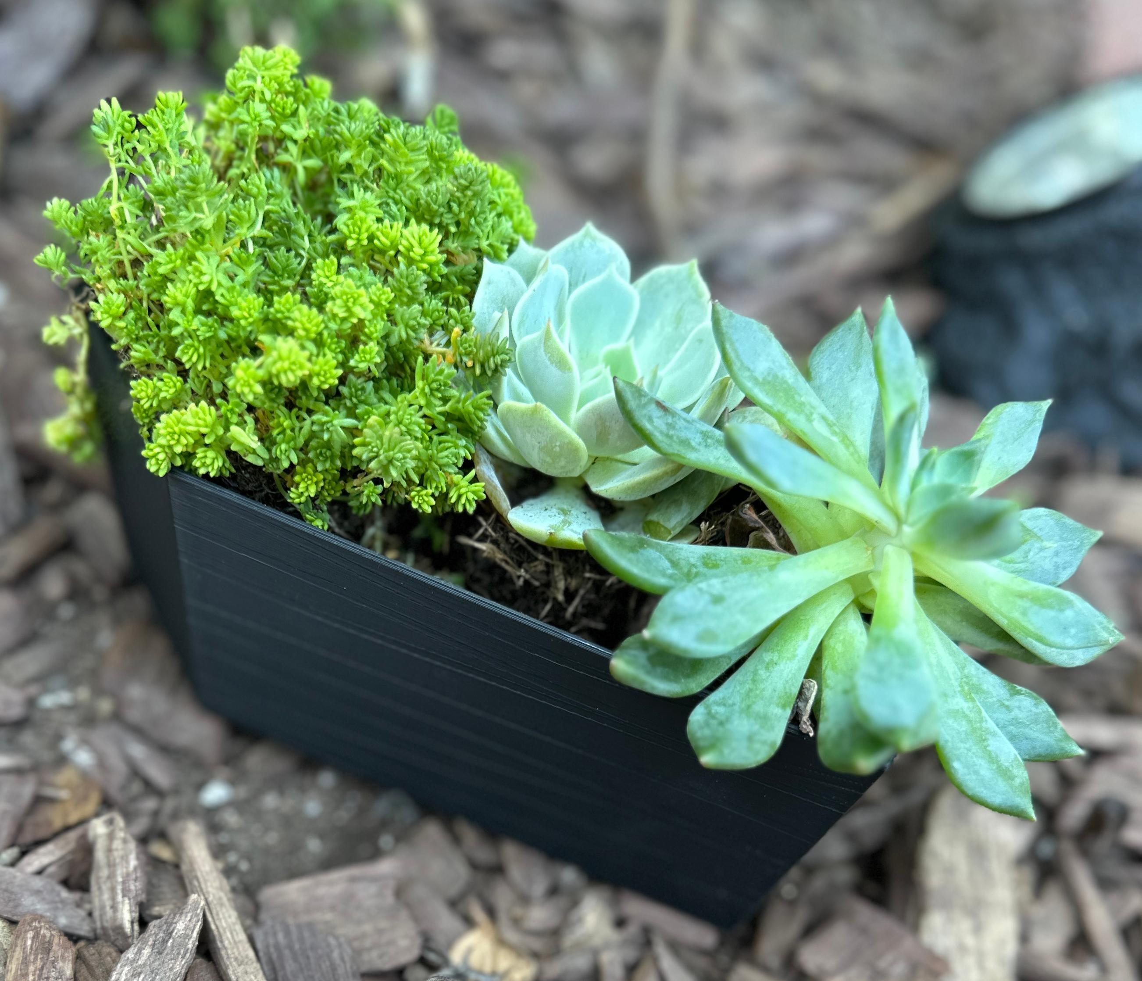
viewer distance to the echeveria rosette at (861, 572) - 0.277m
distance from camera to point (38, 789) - 0.323m
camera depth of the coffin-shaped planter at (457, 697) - 0.302m
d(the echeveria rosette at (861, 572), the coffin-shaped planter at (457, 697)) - 0.092m
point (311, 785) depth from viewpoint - 0.351m
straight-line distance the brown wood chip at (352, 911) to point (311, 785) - 0.041m
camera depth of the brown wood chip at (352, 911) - 0.321m
